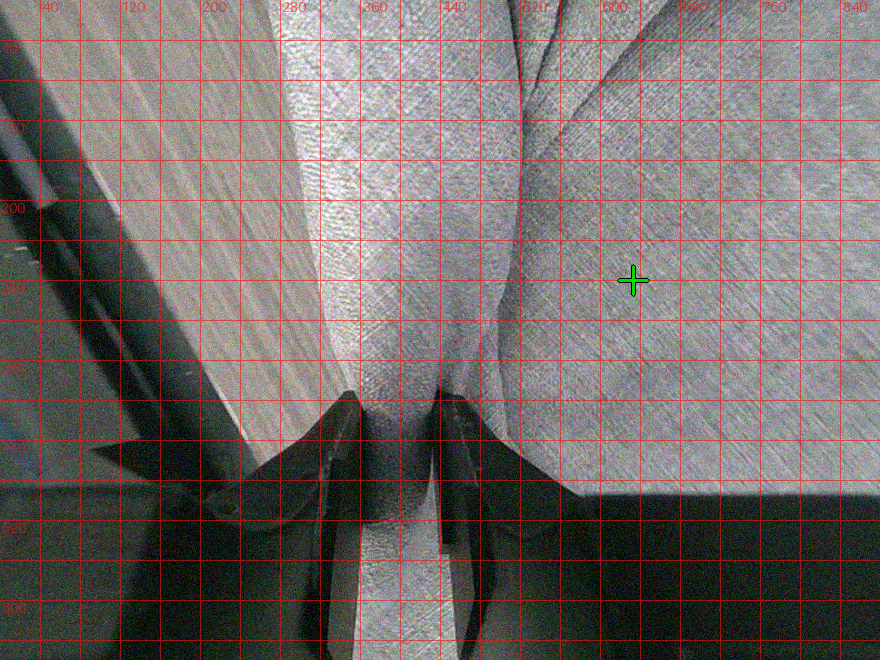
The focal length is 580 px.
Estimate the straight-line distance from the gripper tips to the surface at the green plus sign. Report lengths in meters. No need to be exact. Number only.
0.06
